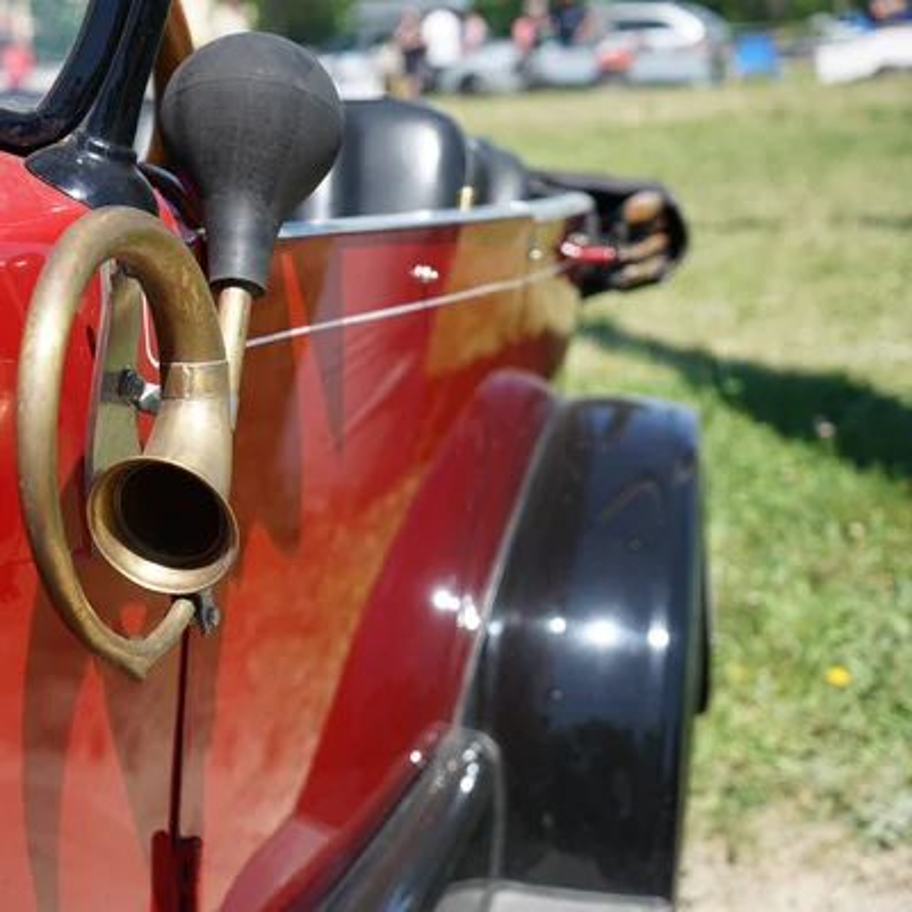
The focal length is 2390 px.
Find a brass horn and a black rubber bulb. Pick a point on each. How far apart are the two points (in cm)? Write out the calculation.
Brass horn: at (176, 459), depth ≈ 125.3 cm
Black rubber bulb: at (249, 144), depth ≈ 137.4 cm
Gap in the image plane ≈ 18.5 cm
Depth gap = 137.4 - 125.3 = 12.1 cm
Straight-line distance = √(gap in the image plane² + depth gap²) = √(18.5² + 12.1²) = 22.1 cm
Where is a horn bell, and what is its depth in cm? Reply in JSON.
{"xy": [174, 491], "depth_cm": 130.9}
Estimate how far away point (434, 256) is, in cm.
176.1
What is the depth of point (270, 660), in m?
1.589
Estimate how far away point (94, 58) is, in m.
1.383
